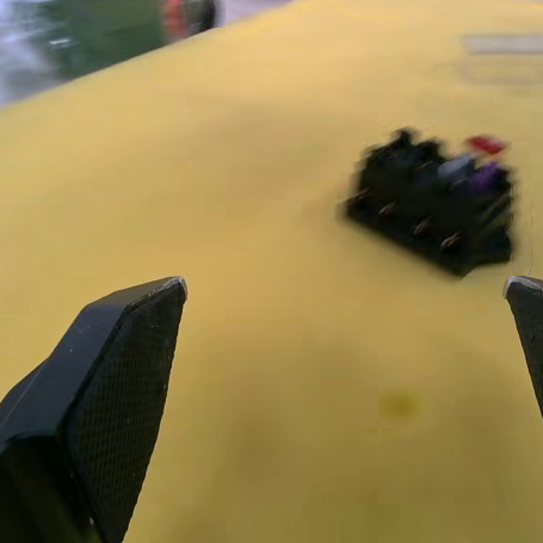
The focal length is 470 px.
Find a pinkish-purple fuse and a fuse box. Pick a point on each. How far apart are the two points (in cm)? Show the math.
Pinkish-purple fuse: at (480, 180), depth ≈ 18.5 cm
Fuse box: at (432, 201), depth ≈ 18.8 cm
Offset in the image plane ≈ 1.9 cm
Depth offset = 18.8 - 18.5 = 0.3 cm
Distance = √(offset in the image plane² + depth offset²) = √(1.9² + 0.3²) = 1.9 cm
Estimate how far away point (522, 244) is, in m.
0.20
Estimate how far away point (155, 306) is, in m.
0.08
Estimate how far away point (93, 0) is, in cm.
38.9
